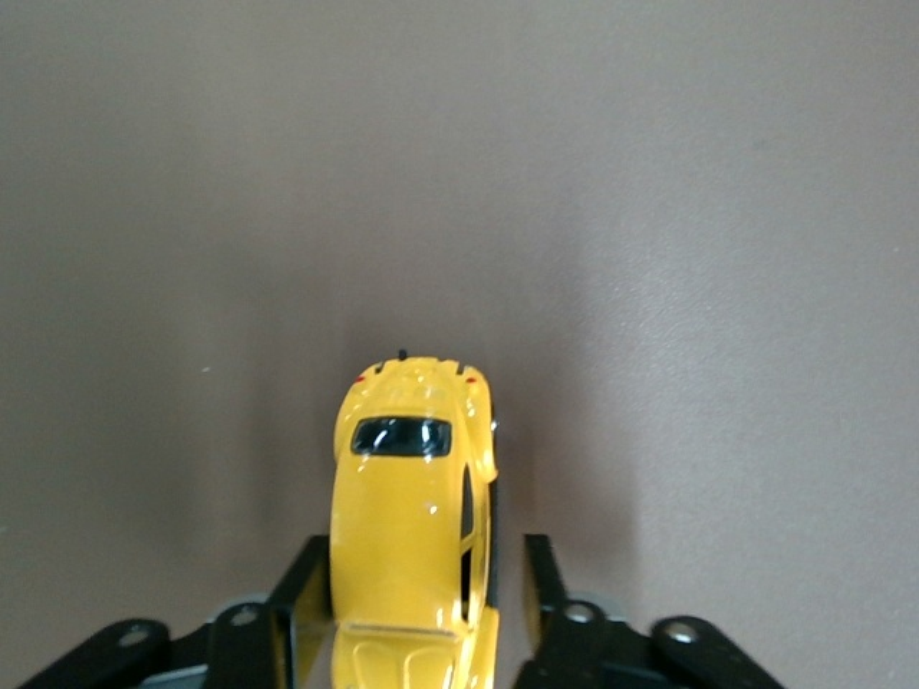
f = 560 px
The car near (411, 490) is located 0.05 metres from the end effector's fingertips.
